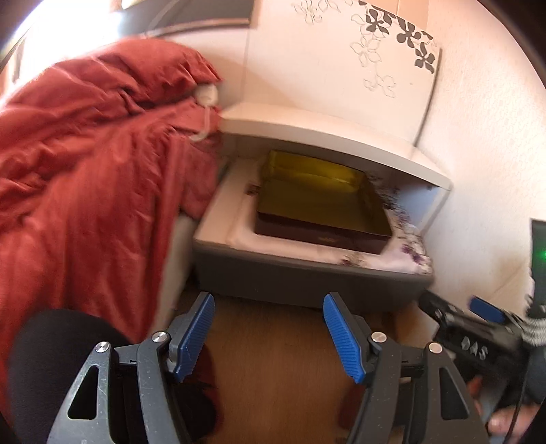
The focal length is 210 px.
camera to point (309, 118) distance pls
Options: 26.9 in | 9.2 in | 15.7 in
15.7 in
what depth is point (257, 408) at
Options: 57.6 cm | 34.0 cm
34.0 cm
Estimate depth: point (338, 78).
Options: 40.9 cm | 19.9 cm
40.9 cm
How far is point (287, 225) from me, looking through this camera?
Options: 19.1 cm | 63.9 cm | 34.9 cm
34.9 cm
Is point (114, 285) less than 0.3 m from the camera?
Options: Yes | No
Yes
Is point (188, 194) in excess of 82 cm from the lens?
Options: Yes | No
No
